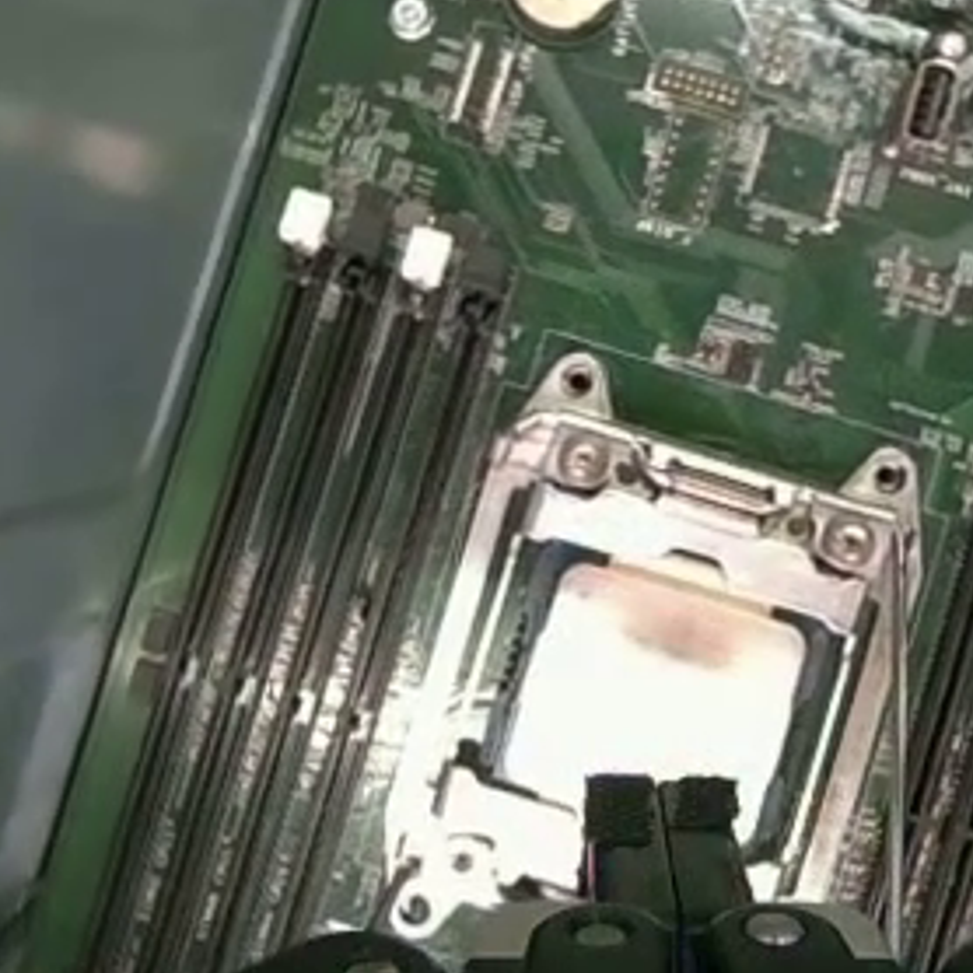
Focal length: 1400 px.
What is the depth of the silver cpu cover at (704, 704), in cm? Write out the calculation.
Actual span: about 7.6 cm
Opposite edges: (438, 630), (872, 751)
Span in the image = sqrt((872 - 438)^2 + (751 - 630)^2) = 451 px
Depth = focal length * actual span / span in the image = 1400 * 7.6 / 451 = 23.6 cm
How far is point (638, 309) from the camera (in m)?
0.240
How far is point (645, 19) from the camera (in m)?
0.243
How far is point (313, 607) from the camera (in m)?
0.234
